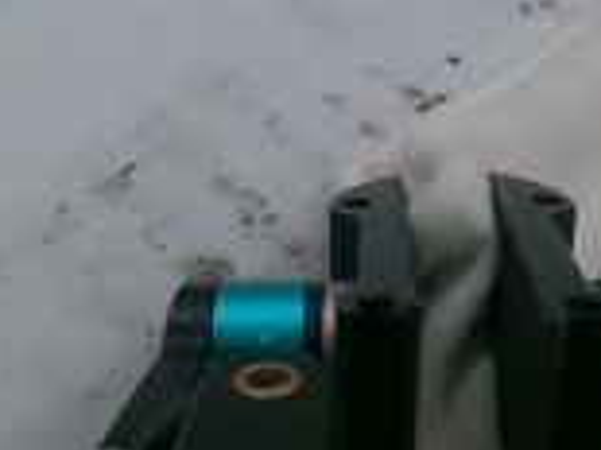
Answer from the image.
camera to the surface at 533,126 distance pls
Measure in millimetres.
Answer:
Roughly 117 millimetres from the viewpoint.
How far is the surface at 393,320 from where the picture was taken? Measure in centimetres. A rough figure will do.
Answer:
About 8 centimetres from the camera.
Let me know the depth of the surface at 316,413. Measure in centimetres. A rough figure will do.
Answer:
7 centimetres from the camera.
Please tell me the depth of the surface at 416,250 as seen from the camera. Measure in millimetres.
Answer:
The depth is 95 millimetres.
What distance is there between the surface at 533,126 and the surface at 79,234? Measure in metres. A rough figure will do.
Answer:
Around 0.06 metres.
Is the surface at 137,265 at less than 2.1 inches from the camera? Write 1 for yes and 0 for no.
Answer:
0
